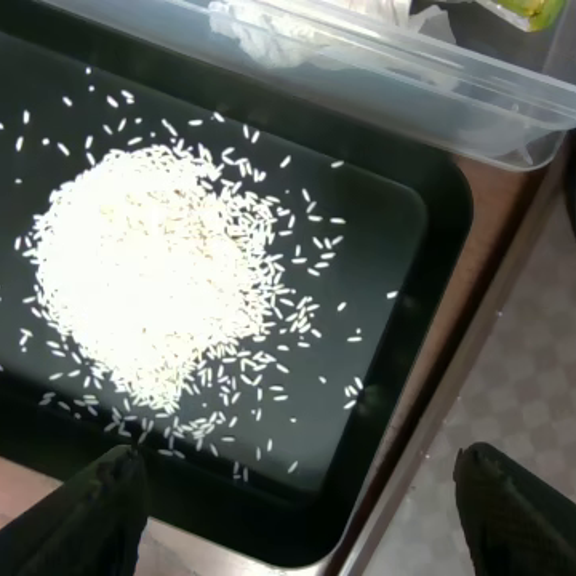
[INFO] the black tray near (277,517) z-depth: 10.0 inches
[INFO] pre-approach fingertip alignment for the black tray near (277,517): 0.3 inches to the left / 5.5 inches down
